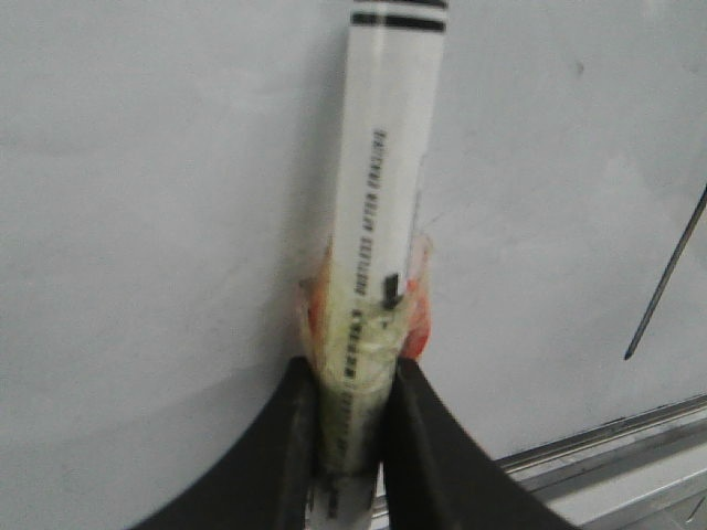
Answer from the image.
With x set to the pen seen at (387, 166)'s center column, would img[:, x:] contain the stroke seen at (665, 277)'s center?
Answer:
Yes.
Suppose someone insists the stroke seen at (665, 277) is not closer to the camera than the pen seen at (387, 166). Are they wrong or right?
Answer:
Right.
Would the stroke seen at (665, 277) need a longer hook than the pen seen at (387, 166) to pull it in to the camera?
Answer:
Yes.
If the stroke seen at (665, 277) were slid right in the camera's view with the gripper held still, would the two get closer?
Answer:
No.
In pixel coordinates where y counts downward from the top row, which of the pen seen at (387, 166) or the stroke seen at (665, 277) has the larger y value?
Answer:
The stroke.
